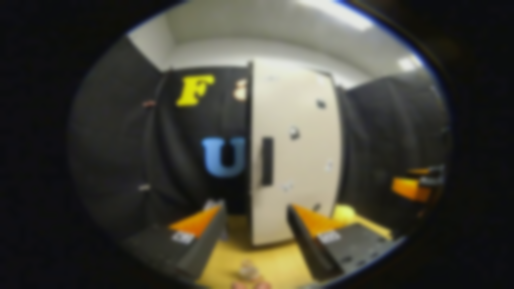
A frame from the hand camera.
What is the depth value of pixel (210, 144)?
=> Approximately 0.849 m.
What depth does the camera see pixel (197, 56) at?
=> It's 0.850 m away.
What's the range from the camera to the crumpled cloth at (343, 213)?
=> It's roughly 0.590 m from the lens.
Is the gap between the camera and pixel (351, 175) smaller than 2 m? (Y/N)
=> Y
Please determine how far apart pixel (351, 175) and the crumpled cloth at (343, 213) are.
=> Roughly 0.605 m in a straight line.
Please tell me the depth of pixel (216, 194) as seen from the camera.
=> 0.847 m.
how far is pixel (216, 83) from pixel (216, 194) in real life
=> It comes to 0.968 m.
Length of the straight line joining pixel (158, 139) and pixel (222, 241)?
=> That's roughly 0.901 m.
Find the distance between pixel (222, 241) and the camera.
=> Around 0.514 m.
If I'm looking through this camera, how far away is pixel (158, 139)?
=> I'd say 0.765 m.
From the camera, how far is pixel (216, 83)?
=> That's 0.879 m.
